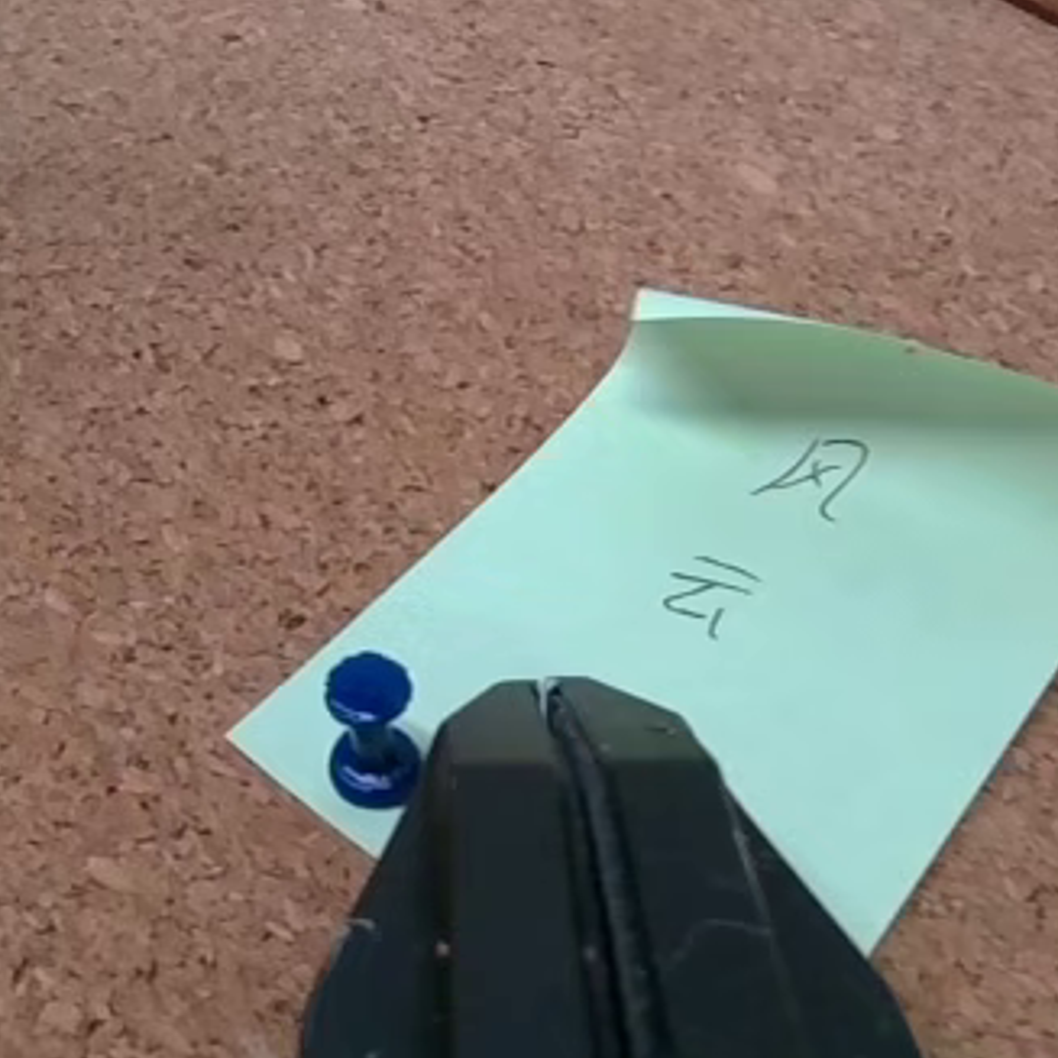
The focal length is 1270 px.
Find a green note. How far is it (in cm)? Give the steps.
Location: (839, 593)
Edge pixels: (515, 469), (983, 782)
Apparent span = √((983 − 515)² + (782 − 469)²) = 563 px
Real span ≈ 5.2 cm
Distance = focal length × real span ÷ apparent span = 1270 × 5.2 ÷ 563 = 11.7 cm
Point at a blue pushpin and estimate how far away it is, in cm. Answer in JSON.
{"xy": [363, 736], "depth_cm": 10.1}
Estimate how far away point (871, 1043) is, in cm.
6.5
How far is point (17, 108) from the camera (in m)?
0.17
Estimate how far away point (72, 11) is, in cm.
18.5
